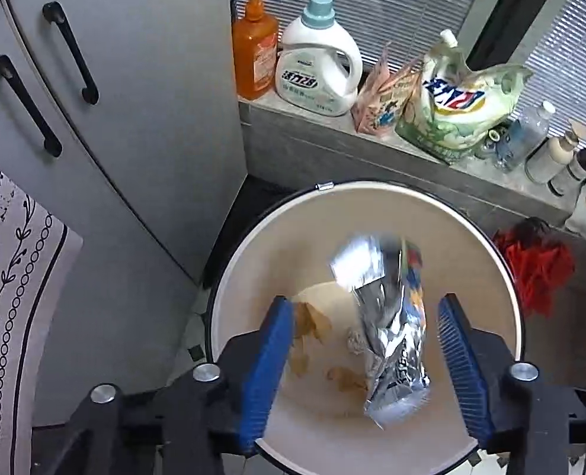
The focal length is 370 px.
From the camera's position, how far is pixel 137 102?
399 mm

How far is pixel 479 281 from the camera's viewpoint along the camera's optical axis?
28.7 cm

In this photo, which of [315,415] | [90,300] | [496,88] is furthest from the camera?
[496,88]

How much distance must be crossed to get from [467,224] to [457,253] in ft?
0.113

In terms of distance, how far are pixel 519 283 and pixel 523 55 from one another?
56.7 cm

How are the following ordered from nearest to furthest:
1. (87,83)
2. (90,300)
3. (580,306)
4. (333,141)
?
(87,83), (90,300), (333,141), (580,306)

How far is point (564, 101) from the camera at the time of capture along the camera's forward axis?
0.555 meters

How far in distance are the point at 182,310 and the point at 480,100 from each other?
770 mm

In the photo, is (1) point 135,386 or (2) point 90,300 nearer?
(2) point 90,300

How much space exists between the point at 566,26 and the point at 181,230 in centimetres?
80.9

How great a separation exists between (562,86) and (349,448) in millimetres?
727

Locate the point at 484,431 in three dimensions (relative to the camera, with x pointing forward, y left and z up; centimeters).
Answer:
(6.1, -3.8, -4.2)

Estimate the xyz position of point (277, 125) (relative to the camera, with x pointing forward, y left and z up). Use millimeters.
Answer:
(768, 40, 242)

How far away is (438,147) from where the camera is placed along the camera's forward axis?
0.649m

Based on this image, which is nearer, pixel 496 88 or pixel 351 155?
pixel 496 88

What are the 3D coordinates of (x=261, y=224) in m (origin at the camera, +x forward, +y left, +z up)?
(0.276, 0.024, 0.010)

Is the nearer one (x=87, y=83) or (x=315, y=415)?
(x=87, y=83)

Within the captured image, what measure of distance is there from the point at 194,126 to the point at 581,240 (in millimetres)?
919

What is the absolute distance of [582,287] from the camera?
911 mm

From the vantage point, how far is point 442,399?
0.319 metres

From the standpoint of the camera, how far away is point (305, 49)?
0.589 meters

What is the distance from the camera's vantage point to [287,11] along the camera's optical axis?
635mm

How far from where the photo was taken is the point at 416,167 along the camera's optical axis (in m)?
0.736
